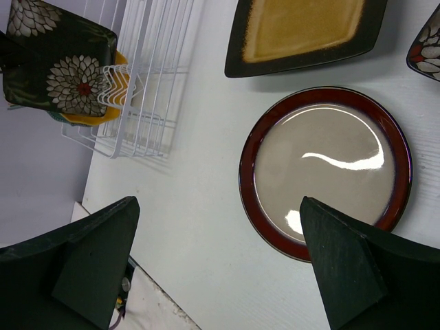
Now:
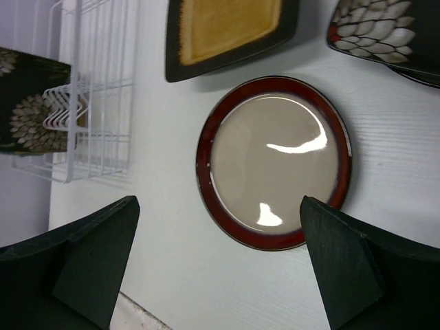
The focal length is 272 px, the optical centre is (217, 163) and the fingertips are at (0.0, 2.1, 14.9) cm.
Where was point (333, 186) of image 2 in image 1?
[384, 209]
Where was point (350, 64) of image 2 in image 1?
[424, 87]
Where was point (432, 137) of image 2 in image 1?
out of view
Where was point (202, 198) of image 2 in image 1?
[241, 197]
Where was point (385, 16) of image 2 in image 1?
out of view
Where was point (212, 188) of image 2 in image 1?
[253, 188]
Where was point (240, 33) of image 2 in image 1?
[310, 38]
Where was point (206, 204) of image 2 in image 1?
[244, 203]
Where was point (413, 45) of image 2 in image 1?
out of view
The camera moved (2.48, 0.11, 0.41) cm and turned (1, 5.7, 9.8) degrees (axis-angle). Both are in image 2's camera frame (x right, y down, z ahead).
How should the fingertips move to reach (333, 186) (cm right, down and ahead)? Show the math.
In image 1: (384, 209)
Lens distortion: small
Without the rotation = (384, 209) rotated by (-1, -5.7, -9.8) degrees = (355, 186)
Disparity in x = 355 − 333 = 22 px
Pixels from centre = 355 − 217 = 138 px
Depth = (focal length × move right − pixels from centre × move ahead) ÷ disparity = (272 × 2.48 − 138 × 0.41) ÷ 22 = (674.56 − 56.58) ÷ 22 = 617.98 ÷ 22 = 28.1 cm
Right of the camera = (x − centre x) × depth ÷ focal length = (333 − 217) × 28.1 ÷ 272 = 12.0 cm
Down from the camera = (y − centre y) × depth ÷ focal length = (186 − 163) × 28.1 ÷ 272 = 2.4 cm
Offset = (right, down, depth) − fingertips = (12.0, 2.4, 28.1) − (0.0, 2.1, 14.9) = (12.0, 0.3, 13.2) cm
Is that point where the fingertips would close? no
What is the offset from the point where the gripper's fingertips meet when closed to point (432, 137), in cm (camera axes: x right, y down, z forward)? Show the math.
In image 1: out of view, so can't triangulate
Depth by eye ≈ 23.3 cm
Right of the camera ≈ 18.7 cm
Down from the camera ≈ -2.3 cm
Offset = (right, down, depth) − fingertips = (18.7, -2.3, 23.3) − (0.0, 2.1, 14.9) = (18.7, -4.4, 8.4) cm
Is that point where the fingertips would close? no
